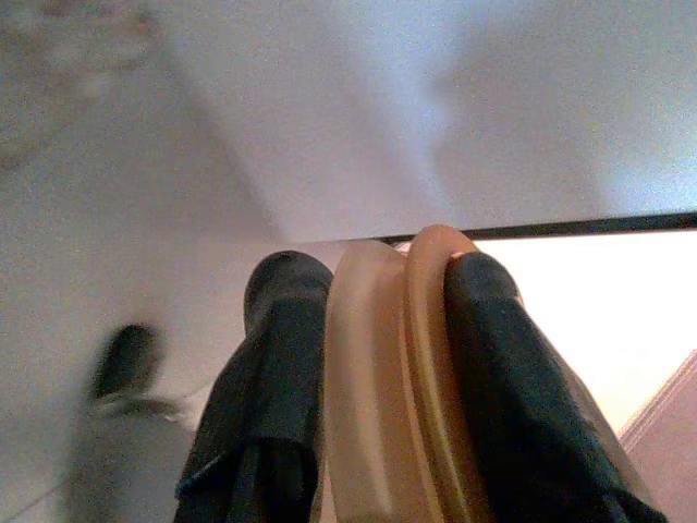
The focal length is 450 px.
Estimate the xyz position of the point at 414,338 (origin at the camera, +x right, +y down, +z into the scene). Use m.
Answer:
(0.010, 0.013, 0.073)

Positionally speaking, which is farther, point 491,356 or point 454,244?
point 454,244

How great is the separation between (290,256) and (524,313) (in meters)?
0.056

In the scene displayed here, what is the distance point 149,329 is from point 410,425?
1.926ft

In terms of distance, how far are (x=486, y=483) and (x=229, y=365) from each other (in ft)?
0.140

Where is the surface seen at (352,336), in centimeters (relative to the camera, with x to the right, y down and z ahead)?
(0.0, 1.3, 7.3)

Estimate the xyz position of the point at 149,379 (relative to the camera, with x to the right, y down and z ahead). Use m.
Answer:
(-0.268, 0.157, 0.576)

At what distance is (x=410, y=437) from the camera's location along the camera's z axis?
0.064 metres

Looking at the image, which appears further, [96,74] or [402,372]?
[96,74]

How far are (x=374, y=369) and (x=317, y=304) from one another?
17mm

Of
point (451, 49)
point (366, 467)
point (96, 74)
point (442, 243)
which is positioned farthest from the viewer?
point (96, 74)

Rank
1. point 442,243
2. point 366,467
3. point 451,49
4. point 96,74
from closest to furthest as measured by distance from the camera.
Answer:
point 366,467
point 442,243
point 451,49
point 96,74

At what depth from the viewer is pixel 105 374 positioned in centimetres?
55.8

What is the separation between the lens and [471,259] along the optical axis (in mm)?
89

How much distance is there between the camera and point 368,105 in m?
0.293

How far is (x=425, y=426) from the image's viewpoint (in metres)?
0.065

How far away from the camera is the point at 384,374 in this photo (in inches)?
2.72

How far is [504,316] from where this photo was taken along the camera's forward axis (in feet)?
0.236

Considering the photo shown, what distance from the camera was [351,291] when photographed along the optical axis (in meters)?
0.082

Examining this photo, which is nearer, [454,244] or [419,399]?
[419,399]

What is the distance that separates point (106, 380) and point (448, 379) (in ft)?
1.974

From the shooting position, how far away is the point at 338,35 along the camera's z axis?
272 millimetres
